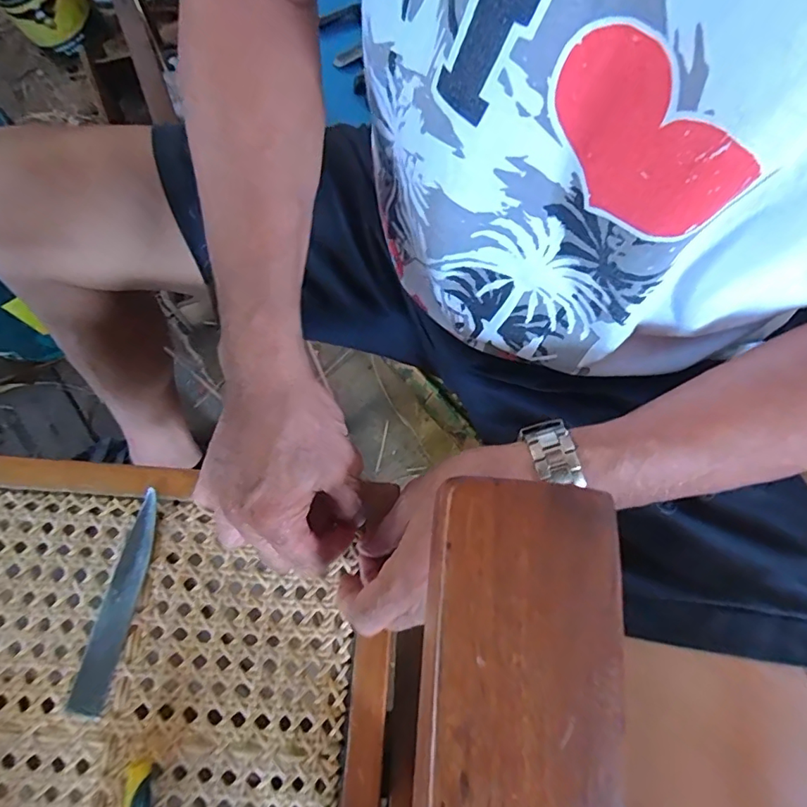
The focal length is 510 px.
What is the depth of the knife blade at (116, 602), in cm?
34.0
